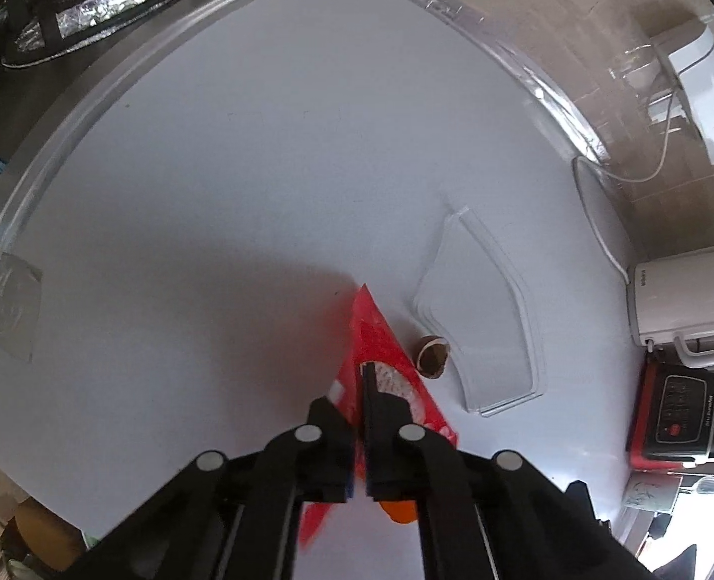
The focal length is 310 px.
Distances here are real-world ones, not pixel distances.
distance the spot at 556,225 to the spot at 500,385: 0.187m
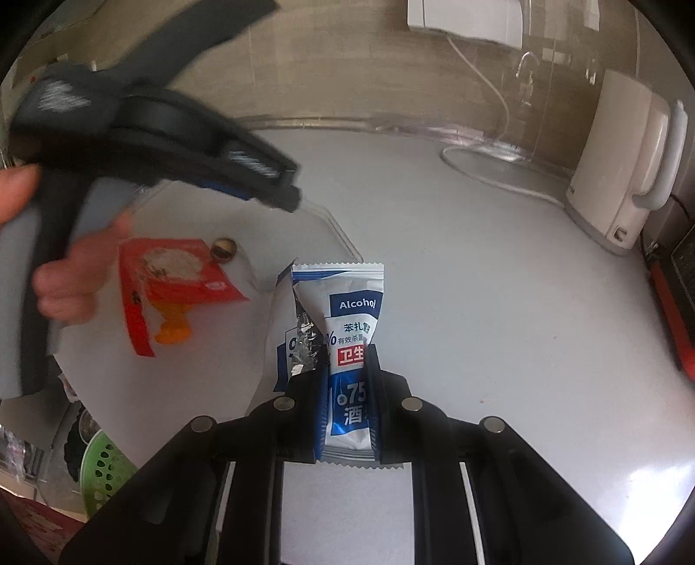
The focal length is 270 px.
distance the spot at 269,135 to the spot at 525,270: 0.506m
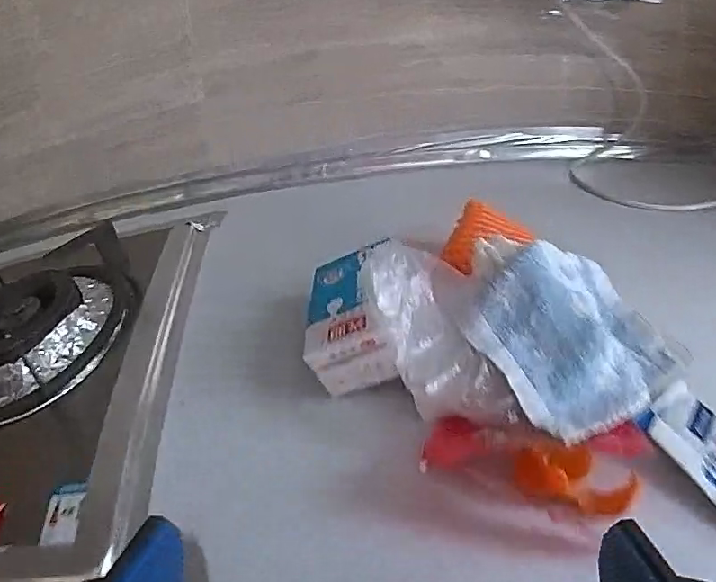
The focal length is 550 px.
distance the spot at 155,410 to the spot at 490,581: 0.249m
